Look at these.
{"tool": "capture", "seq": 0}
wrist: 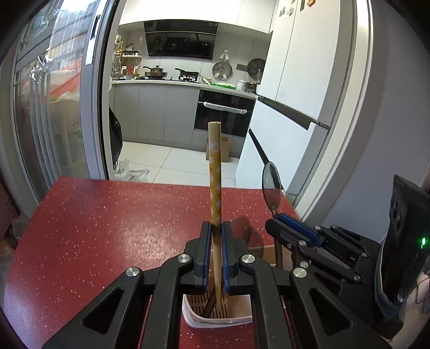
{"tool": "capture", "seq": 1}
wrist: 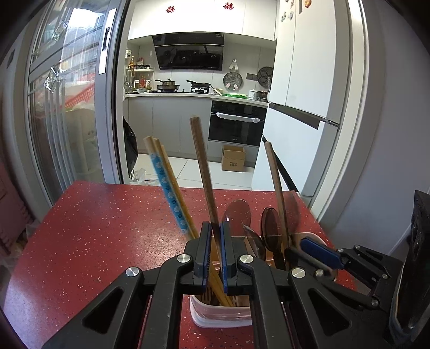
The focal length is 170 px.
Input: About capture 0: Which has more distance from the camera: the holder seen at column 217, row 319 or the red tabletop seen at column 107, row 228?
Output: The red tabletop
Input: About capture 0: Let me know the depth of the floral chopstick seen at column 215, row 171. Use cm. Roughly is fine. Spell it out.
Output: Ten centimetres
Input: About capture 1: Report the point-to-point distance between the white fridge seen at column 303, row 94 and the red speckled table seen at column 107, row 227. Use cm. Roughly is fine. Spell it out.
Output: Seventy-nine centimetres
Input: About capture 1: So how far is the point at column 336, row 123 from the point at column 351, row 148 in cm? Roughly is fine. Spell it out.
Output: Fifteen centimetres
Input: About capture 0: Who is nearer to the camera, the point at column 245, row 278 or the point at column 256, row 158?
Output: The point at column 245, row 278
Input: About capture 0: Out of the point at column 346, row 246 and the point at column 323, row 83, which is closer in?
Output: The point at column 346, row 246
